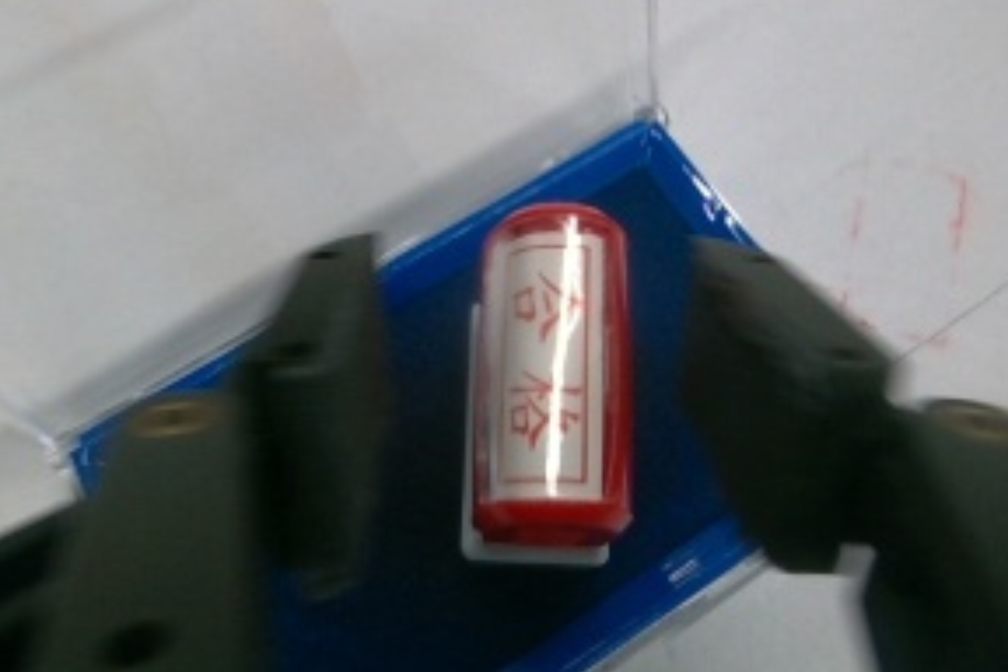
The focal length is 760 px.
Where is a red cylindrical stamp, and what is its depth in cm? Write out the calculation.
Position in the image: (551, 341)
Edges: (553, 204), (553, 547)
Apparent size = 547 - 204 = 343 px
Actual size ≈ 4.8 cm
Distance from the camera = focal length * actual size / apparent size = 760 * 4.8 / 343 = 10.6 cm
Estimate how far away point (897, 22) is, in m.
0.19
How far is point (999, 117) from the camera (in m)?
0.18
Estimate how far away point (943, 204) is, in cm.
17.2
